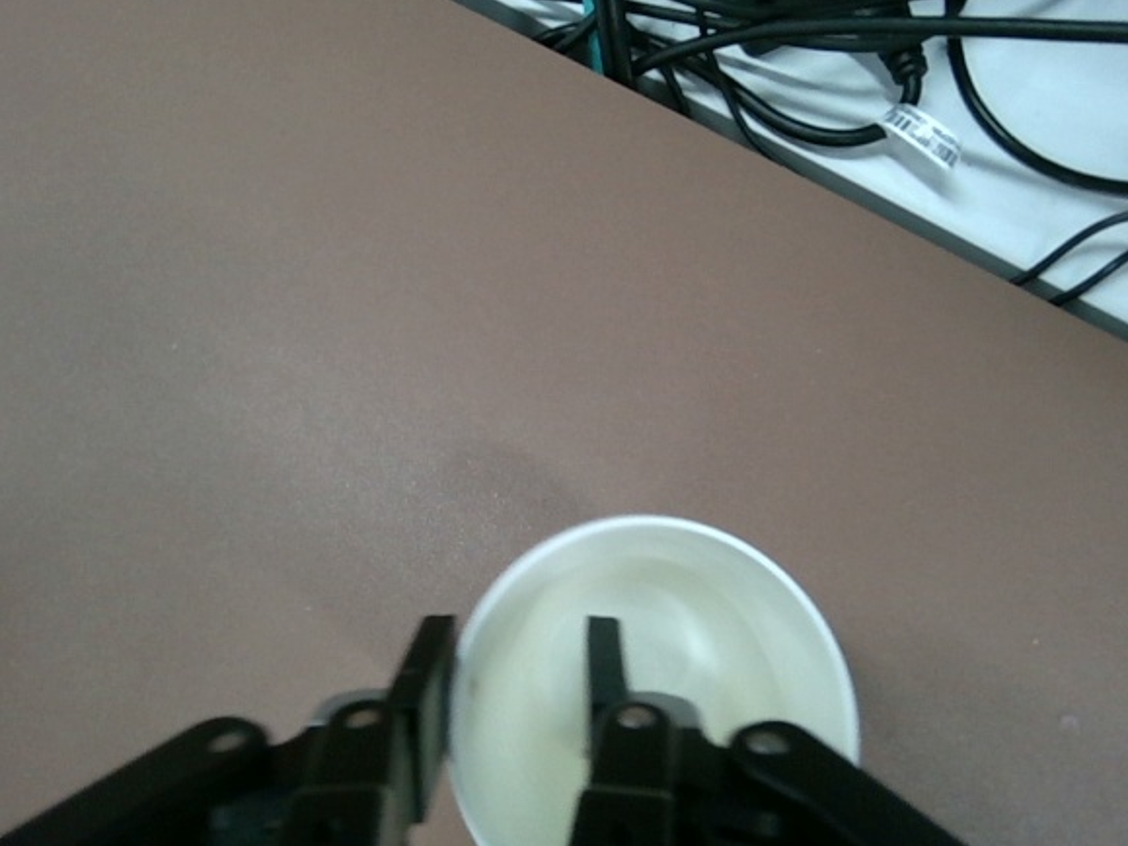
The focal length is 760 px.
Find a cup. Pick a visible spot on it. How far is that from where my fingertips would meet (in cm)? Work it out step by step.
Where the fingertips would meet: pixel (517, 687), depth ≈ 16.4 cm
Cup: pixel (721, 632), depth ≈ 17.7 cm
Forward = object depth − fingertip depth = 17.7 − 16.4 = 1.3 cm
Right of the fingertips ≈ 4.7 cm
Down from the fingertips ≈ -0.8 cm
Total distance = √(forward² + right² + down²) = √(1.3² + 4.7² + (-0.8)²) = 4.9 cm
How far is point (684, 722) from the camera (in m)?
0.143
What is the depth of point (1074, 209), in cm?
26.4
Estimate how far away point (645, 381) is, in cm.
24.3
